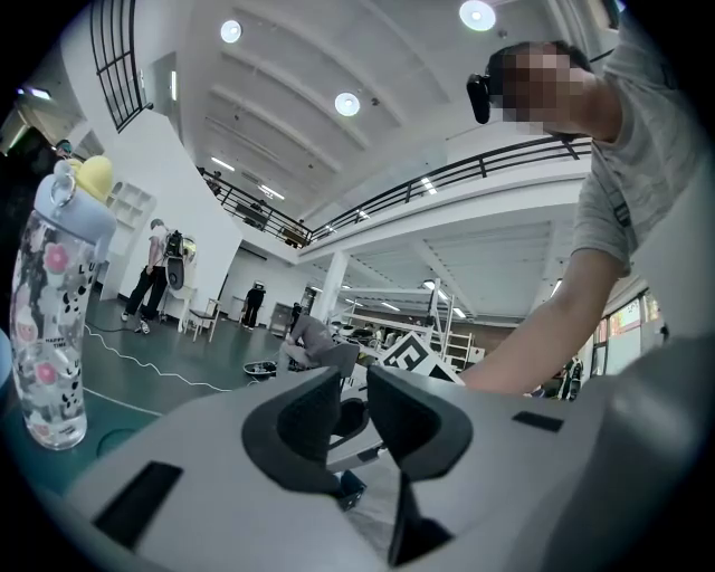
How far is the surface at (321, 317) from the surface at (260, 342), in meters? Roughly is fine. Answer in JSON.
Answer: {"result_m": 1.8}
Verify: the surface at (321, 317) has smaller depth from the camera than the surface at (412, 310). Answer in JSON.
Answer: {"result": true}
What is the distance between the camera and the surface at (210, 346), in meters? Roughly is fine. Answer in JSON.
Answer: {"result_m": 2.0}
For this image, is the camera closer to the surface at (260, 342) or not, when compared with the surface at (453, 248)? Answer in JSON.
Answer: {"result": false}
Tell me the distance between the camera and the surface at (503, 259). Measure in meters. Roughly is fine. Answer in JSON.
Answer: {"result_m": 2.3}
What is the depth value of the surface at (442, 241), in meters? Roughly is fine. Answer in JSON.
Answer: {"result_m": 2.5}
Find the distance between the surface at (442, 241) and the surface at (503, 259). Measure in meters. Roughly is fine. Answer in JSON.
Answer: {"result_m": 1.1}
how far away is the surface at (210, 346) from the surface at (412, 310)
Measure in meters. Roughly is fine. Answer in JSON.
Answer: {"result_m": 6.7}
